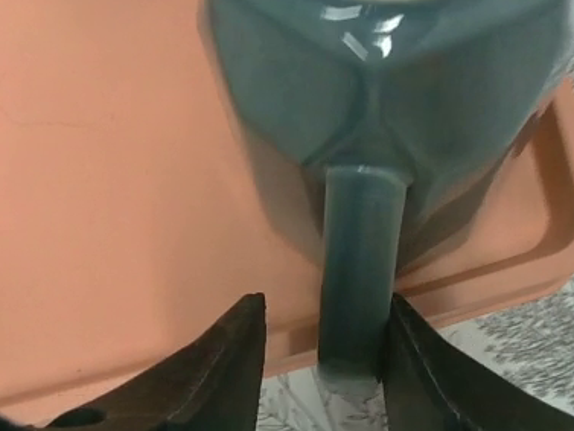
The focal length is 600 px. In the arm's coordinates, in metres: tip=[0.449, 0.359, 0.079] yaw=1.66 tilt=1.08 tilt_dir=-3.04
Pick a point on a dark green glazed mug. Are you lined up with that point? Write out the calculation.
Dark green glazed mug: at (392, 6)
Where the gripper would land, going straight down: (320, 307)
Error right in the image ≈ 0.013 m
Error up in the image ≈ 0.037 m
Image right, in the arm's axes = (cos(yaw), sin(yaw)) = (cos(1.66), sin(1.66)) = (-0.089, 0.996)
Image up, in the arm's axes = (-sin(yaw), cos(yaw)) = (-0.996, -0.089)
Move = error right × image right + error up × image up = 0.013 × (-0.089, 0.996) + 0.037 × (-0.996, -0.089) = (-0.038, 0.010) m
New position = tip + move = (0.449, 0.359) + (-0.038, 0.010) = (0.411, 0.369) m
Length of the move = √((-0.038)² + 0.010²) = 0.039 m
Lined up (within 0.02 m)? 0.039 ≥ 0.02, so no
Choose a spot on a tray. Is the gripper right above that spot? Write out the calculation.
Tray: at (63, 223)
Where the gripper would land, going straight down: (320, 307)
Error right in the image ≈ -0.091 m
Error up in the image ≈ 0.032 m
Image right, in the arm's axes = (cos(yaw), sin(yaw)) = (cos(1.66), sin(1.66)) = (-0.089, 0.996)
Image up, in the arm's axes = (-sin(yaw), cos(yaw)) = (-0.996, -0.089)
Move = error right × image right + error up × image up = -0.091 × (-0.089, 0.996) + 0.032 × (-0.996, -0.089) = (-0.024, -0.093) m
New position = tip + move = (0.449, 0.359) + (-0.024, -0.093) = (0.425, 0.266) m
Length of the move = √((-0.024)² + (-0.093)²) = 0.096 m
Lined up (within 0.02 m)? 0.096 ≥ 0.02, so no
